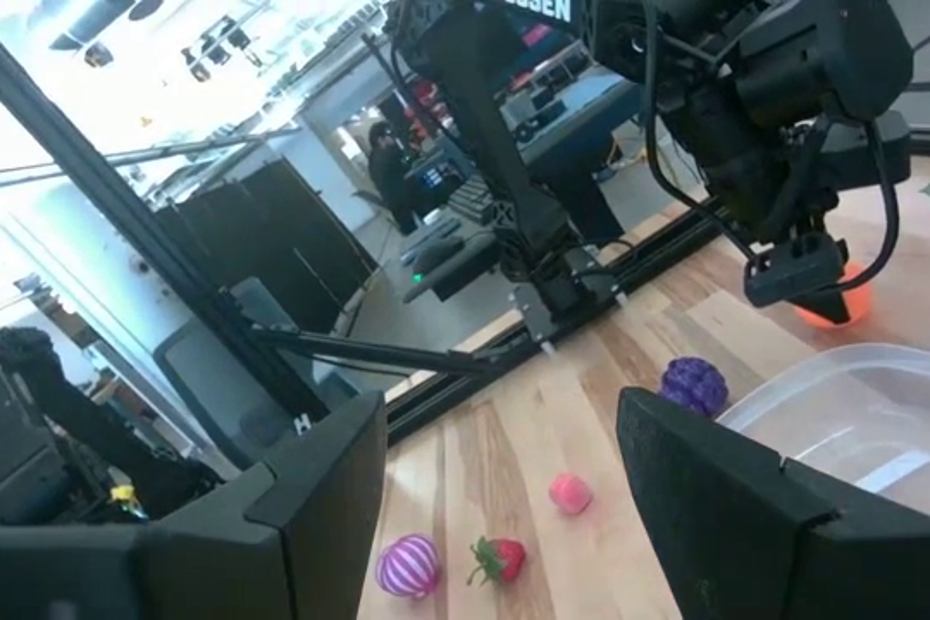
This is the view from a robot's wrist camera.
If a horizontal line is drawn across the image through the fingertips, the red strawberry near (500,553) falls below it.
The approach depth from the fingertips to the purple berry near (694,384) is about 28.8 cm.
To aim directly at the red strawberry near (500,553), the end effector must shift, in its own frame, down.
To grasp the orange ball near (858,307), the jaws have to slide right.
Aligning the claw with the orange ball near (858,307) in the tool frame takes 30.6 cm to the right and 9.1 cm down.
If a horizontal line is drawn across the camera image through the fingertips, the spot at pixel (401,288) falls above it.
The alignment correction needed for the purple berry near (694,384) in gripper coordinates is 17.8 cm to the right and 14.7 cm down.
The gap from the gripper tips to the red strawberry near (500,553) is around 36.6 cm.
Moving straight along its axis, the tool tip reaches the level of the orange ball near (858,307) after 30.9 cm.
